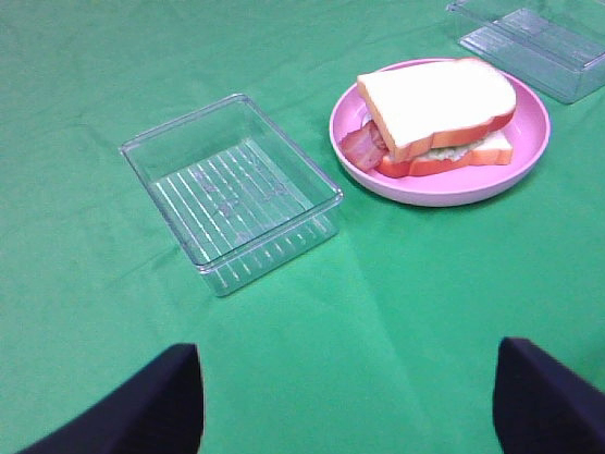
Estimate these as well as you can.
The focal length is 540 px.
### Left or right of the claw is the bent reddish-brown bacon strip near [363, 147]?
right

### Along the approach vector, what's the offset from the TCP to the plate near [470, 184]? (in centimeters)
38.2

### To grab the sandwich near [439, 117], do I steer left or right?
right

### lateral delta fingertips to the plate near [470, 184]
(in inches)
right: 4.8

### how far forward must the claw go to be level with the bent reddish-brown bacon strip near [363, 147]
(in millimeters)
404

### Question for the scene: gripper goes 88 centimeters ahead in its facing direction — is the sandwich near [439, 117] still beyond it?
No

